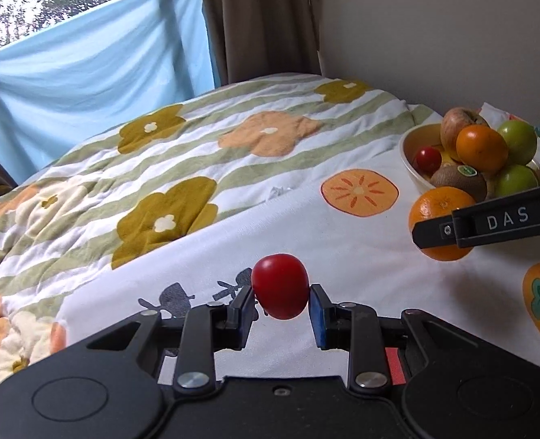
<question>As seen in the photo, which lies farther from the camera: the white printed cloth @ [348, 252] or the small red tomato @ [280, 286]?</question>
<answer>white printed cloth</answer>
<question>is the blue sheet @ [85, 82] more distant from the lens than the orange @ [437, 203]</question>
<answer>yep</answer>
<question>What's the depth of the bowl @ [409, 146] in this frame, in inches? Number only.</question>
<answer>13</answer>
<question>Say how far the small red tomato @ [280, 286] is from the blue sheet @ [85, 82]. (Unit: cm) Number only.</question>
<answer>147</answer>
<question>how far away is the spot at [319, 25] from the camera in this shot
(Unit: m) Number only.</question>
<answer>1.26</answer>
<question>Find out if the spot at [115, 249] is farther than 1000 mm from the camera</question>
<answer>nope</answer>
